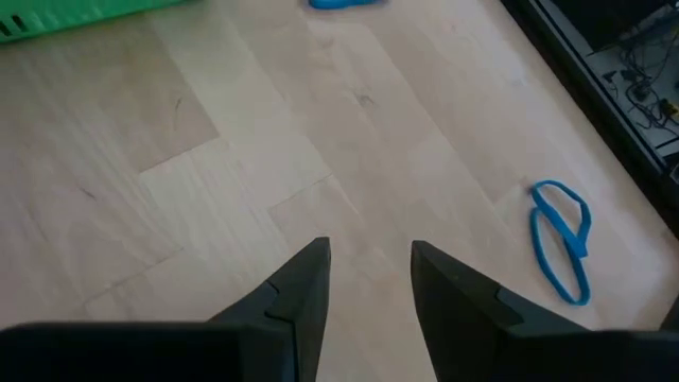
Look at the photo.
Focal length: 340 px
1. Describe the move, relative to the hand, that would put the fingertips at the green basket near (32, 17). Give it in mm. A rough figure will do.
Left 162 millimeters, up 77 millimeters, forward 90 millimeters
